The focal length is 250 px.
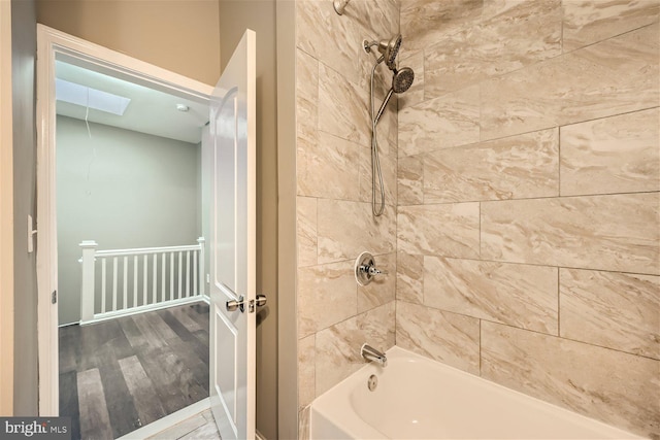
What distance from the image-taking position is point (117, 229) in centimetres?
371

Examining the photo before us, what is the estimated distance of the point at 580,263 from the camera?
1049 mm

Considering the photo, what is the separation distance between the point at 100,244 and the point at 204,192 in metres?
1.56

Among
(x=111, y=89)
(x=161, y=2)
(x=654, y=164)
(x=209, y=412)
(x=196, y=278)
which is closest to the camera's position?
(x=654, y=164)

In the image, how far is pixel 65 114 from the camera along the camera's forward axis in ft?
10.7

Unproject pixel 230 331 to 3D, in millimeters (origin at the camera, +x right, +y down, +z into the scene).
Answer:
(-497, 557, 1248)

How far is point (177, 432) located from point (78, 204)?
3.44 m

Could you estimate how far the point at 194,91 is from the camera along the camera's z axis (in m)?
1.50

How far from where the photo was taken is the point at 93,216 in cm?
351

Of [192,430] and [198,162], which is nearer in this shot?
[192,430]

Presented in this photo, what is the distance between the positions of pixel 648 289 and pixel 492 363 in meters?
0.68

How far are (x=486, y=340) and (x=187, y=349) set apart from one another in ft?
8.63

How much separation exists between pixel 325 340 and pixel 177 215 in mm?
4119

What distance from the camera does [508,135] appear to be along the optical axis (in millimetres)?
1212

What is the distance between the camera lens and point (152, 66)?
1.33 metres

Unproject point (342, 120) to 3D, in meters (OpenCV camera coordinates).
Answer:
(0.06, -0.50, 1.24)

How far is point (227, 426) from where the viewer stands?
1.32m

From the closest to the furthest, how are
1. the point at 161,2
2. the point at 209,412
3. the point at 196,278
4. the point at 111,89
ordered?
the point at 161,2 < the point at 209,412 < the point at 111,89 < the point at 196,278

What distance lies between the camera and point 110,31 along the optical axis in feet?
4.06

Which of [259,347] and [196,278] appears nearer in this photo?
[259,347]

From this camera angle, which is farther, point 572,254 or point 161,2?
point 161,2

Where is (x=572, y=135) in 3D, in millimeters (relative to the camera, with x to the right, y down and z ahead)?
(1032, -359, 1061)

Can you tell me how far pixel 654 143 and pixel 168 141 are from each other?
5196mm
